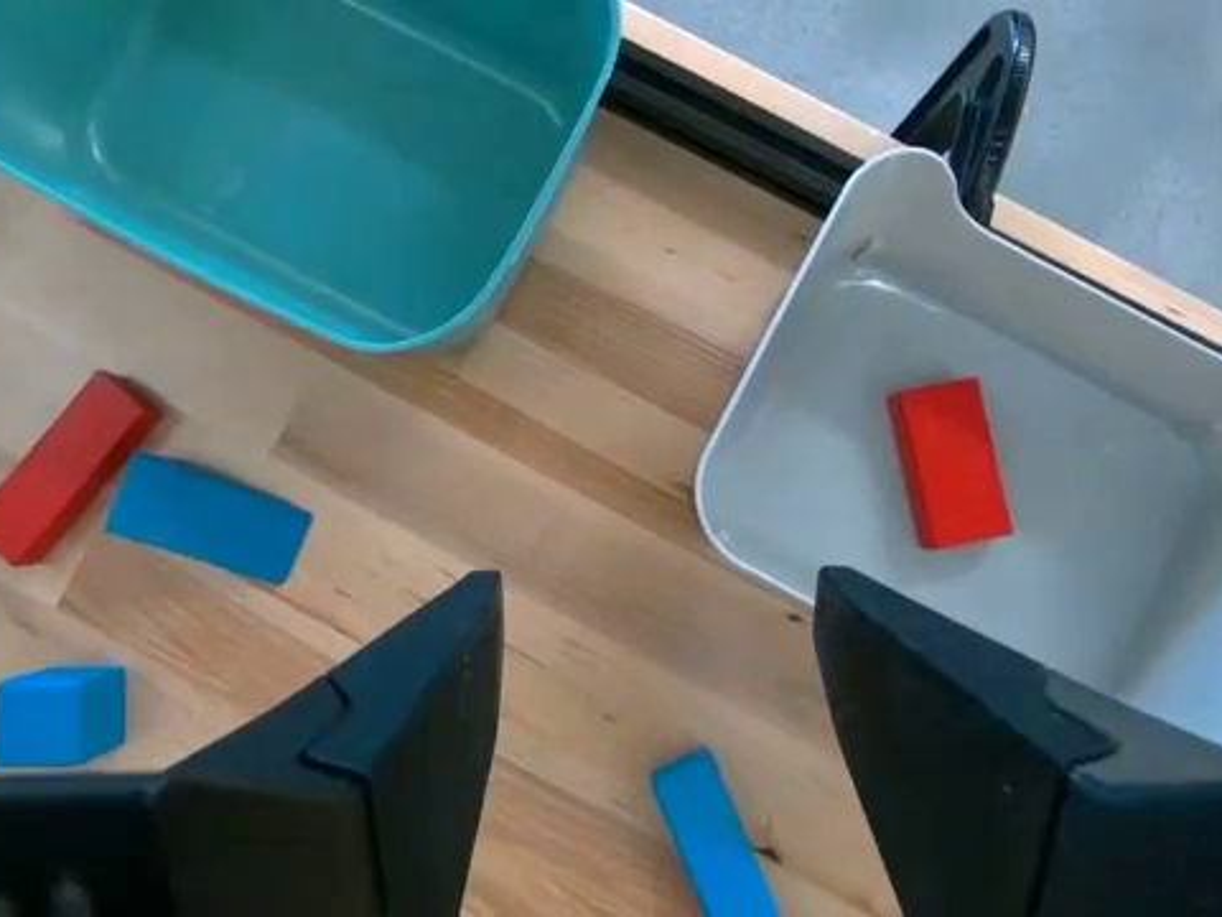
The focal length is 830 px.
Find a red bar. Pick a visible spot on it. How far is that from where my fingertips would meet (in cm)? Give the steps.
Where the fingertips would meet: pixel (669, 604), depth ≈ 10.9 cm
Red bar: pixel (62, 469), depth ≈ 30.4 cm
Forward = object depth − fingertip depth = 30.4 − 10.9 = 19.5 cm
Right of the fingertips ≈ -20.6 cm
Down from the fingertips ≈ -1.6 cm
Total distance = √(forward² + right² + down²) = √(19.5² + (-20.6)² + (-1.6)²) = 28.4 cm
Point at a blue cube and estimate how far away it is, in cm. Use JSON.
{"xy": [57, 714], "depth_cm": 28.6}
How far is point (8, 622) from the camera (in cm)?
31.7
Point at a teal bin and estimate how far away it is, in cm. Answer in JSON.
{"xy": [271, 154], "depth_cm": 32.8}
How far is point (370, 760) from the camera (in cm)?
6.1
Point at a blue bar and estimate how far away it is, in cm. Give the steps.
Position in the image: (210, 518)
Edge pixels: (116, 487), (300, 547)
Span in the image = √((300 − 116)² + (547 − 487)²) = 194 px
Real span ≈ 6.7 cm
Depth = focal length × real span ÷ span in the image = 830 × 6.7 ÷ 194 = 28.7 cm
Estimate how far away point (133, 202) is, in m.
0.32
